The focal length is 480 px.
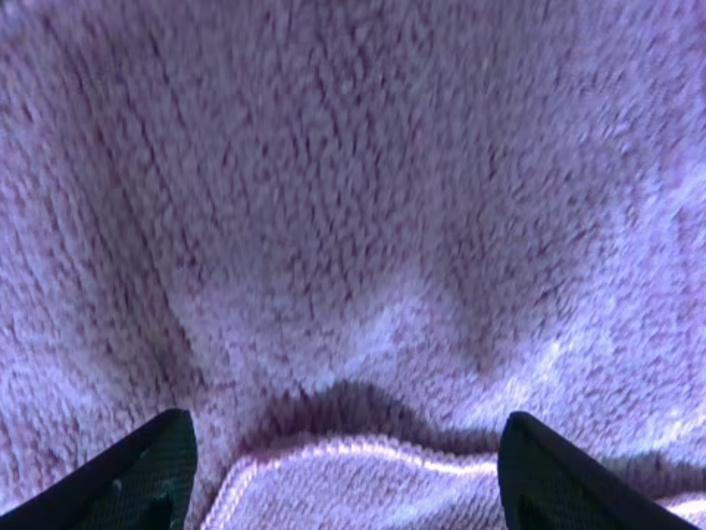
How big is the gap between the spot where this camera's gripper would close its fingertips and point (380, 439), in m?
0.027

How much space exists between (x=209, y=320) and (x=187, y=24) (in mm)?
59

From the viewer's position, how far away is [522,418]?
89mm

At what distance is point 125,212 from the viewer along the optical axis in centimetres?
9.4

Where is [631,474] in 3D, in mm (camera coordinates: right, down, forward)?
(75, 57, 129)

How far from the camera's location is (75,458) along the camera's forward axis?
4.30 inches

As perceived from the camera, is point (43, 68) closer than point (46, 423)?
Yes

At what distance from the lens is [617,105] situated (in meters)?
0.100

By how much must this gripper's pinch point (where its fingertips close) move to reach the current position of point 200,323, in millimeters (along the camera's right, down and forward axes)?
(-31, -21, 9)

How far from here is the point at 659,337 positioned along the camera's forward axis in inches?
4.80

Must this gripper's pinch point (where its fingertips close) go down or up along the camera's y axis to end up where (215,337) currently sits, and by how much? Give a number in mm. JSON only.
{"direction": "up", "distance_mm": 18}

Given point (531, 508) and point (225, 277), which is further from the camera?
point (225, 277)

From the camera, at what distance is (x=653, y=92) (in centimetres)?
10.0

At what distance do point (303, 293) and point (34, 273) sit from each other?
0.181 feet

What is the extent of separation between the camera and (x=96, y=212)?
93mm

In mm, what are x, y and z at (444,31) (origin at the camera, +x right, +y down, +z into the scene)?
(17, -44, 91)

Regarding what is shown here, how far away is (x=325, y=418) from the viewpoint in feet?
0.382

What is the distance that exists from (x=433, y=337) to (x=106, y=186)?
0.077m

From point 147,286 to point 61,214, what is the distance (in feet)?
0.071

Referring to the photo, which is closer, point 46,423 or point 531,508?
point 531,508

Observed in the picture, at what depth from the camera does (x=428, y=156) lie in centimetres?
9.9

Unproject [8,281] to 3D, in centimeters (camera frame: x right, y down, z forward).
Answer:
(-7.0, 0.3, 9.5)

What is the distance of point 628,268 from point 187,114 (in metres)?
0.104

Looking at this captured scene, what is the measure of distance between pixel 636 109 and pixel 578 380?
6.6 cm

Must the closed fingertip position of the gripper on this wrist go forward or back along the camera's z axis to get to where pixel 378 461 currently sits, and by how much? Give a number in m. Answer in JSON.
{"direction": "forward", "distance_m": 0.024}
